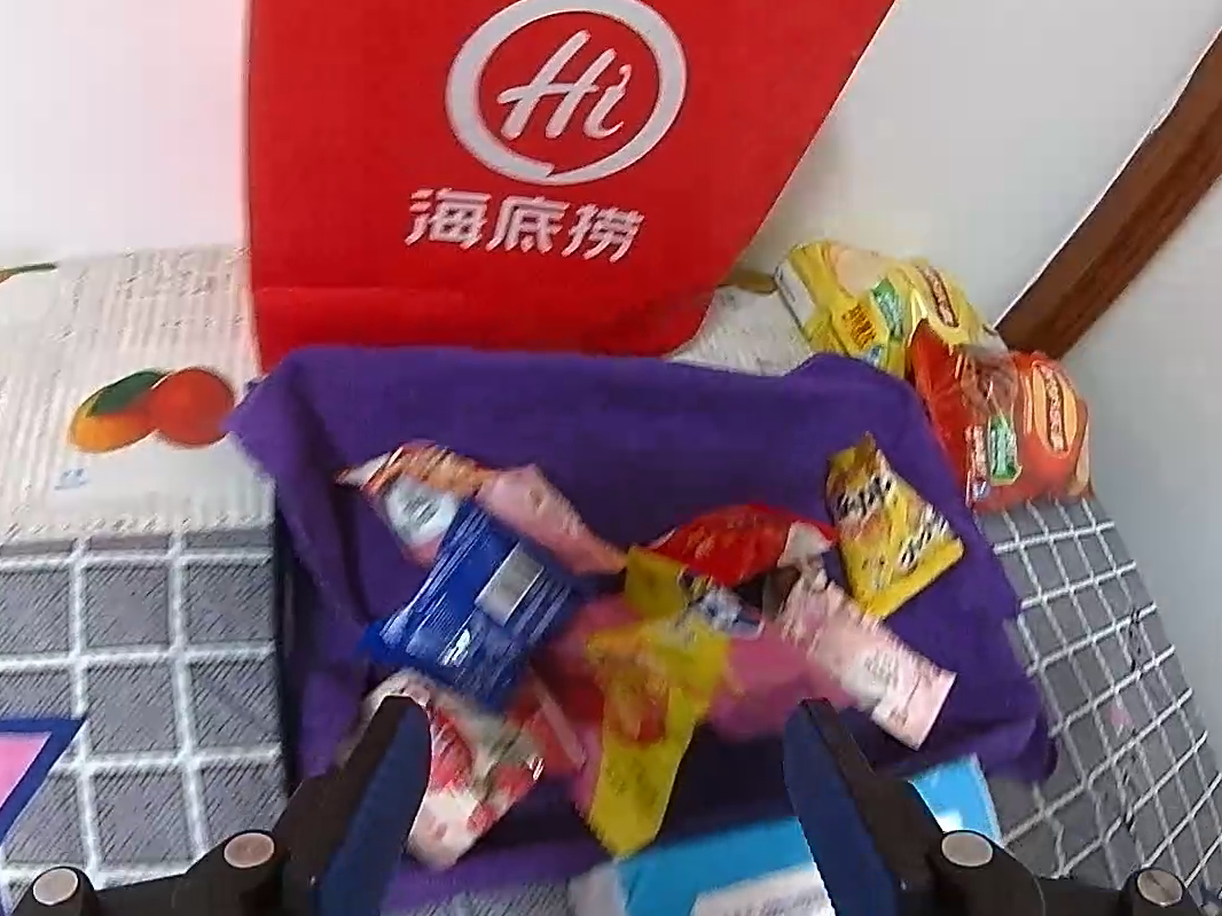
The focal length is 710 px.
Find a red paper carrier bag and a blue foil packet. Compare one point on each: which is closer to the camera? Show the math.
Red paper carrier bag: at (558, 21), depth ≈ 18.6 cm
Blue foil packet: at (494, 595), depth ≈ 22.3 cm
Comparison: 18.6 < 22.3
Closer to the camera: red paper carrier bag
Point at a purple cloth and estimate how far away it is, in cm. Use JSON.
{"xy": [648, 445], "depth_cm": 33.1}
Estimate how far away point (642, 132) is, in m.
0.235
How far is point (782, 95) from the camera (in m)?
0.231
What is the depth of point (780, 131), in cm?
24.8
